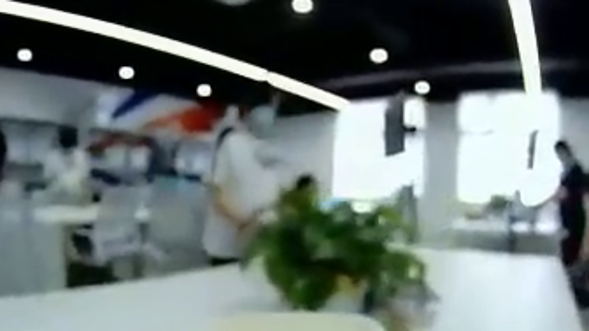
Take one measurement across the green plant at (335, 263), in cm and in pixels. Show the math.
True size ≈ 20.7 cm
Endpoints: (328, 300), (348, 204)
Size in the image = √((348 − 328)² + (300 − 204)²) = 98 px
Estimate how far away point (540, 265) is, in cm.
132.3
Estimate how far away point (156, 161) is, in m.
5.181
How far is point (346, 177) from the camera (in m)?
5.807
